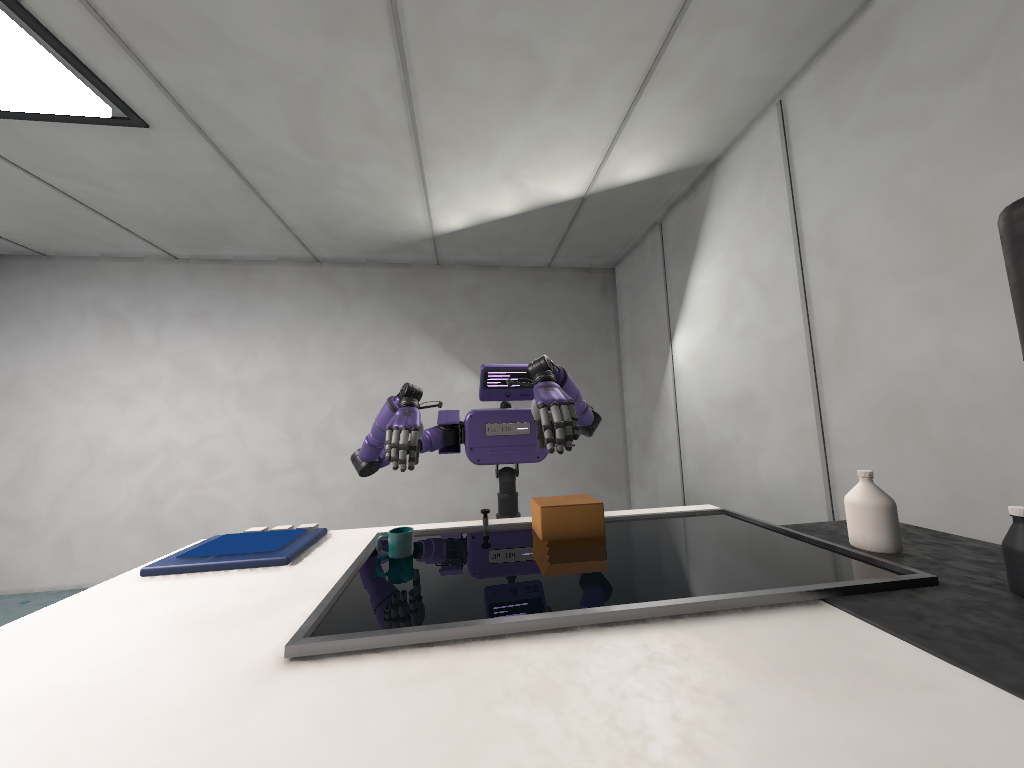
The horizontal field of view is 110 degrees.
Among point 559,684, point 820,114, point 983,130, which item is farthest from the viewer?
point 820,114

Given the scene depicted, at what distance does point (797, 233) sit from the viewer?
1.86 meters

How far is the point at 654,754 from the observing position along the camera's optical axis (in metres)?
0.43

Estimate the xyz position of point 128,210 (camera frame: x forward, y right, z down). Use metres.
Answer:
(2.746, -2.916, -1.319)

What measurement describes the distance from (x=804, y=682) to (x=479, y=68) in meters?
2.39

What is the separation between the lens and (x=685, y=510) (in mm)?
1562

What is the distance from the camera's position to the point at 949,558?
3.133 feet

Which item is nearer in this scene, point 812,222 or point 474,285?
point 812,222

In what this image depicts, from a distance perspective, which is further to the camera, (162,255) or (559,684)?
(162,255)

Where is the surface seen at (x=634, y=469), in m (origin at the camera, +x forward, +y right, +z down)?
(3.720, 1.262, 0.881)

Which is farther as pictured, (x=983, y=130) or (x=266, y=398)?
(x=266, y=398)

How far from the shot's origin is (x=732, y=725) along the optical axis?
18.47 inches

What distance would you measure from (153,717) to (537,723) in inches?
21.57

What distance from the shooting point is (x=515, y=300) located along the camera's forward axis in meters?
3.90

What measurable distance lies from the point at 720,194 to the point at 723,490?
6.506ft

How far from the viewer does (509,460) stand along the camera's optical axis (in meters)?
2.11

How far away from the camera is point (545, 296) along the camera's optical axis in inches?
155.47

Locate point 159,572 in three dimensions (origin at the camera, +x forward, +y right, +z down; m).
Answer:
(1.034, -1.009, 0.540)

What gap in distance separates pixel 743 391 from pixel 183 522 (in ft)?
15.37

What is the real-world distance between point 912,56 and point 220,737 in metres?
2.72

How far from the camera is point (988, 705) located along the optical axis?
1.596 ft

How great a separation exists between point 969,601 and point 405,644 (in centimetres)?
113.5

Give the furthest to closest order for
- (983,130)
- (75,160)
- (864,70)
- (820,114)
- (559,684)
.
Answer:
1. (75,160)
2. (820,114)
3. (864,70)
4. (983,130)
5. (559,684)
